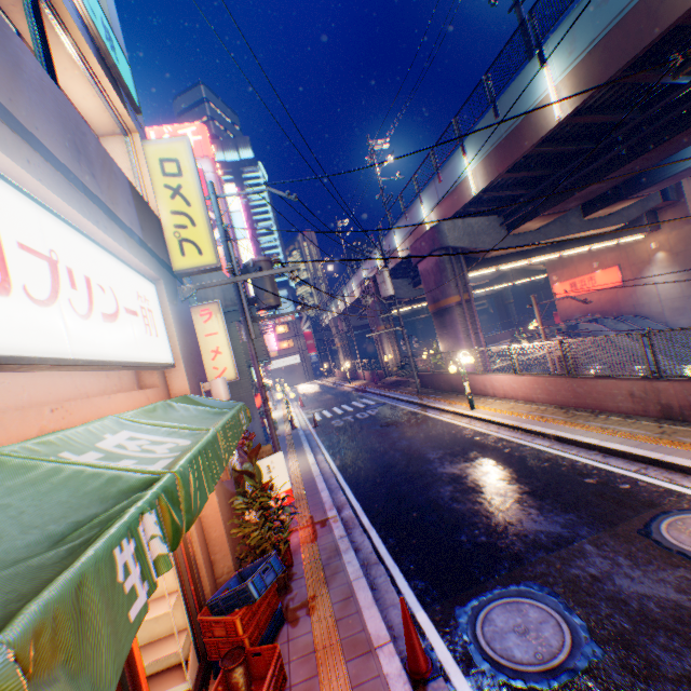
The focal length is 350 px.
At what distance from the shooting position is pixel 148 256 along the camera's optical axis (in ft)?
16.1

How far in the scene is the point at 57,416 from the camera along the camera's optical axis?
101 inches

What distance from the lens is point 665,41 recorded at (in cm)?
929

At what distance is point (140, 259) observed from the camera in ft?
14.9

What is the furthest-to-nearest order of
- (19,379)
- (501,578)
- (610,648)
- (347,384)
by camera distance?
(347,384)
(501,578)
(610,648)
(19,379)

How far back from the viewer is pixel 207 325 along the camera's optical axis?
14078mm

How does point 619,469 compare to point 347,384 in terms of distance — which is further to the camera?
point 347,384

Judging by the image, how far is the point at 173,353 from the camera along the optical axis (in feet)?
17.6

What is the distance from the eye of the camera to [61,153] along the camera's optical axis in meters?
3.04

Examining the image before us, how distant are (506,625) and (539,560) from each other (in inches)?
52.8

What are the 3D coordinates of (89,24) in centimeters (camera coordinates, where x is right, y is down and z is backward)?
(-354, -444, -477)

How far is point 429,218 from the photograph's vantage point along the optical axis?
69.5ft

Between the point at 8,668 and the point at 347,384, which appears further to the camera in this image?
the point at 347,384

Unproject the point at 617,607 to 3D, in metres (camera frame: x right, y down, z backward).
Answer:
(3.28, 3.16, -4.17)

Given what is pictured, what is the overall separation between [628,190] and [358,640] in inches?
928

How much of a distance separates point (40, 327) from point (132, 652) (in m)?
2.82

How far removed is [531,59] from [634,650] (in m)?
16.0

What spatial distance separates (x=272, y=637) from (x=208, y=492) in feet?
12.7

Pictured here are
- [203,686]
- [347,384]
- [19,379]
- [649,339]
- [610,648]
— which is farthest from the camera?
[347,384]

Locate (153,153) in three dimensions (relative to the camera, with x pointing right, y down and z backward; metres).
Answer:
(-3.55, -3.55, -6.40)

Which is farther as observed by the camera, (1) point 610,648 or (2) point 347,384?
(2) point 347,384

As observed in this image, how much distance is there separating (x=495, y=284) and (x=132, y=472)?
39982mm

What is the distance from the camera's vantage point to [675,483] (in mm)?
6277
